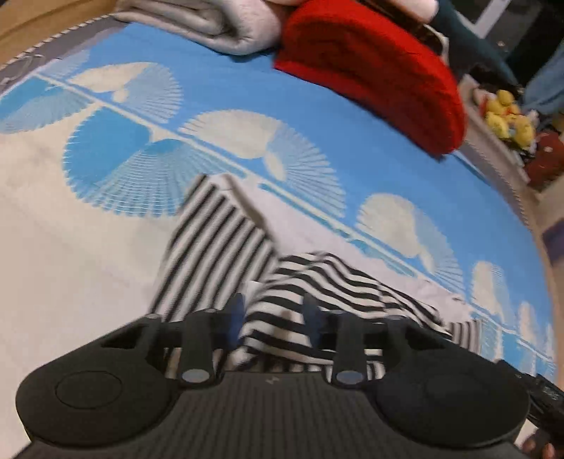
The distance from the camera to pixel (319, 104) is 53.6 cm.
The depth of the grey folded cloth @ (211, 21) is 48.6 cm.
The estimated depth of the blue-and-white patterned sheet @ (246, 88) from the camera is 47.8 cm.
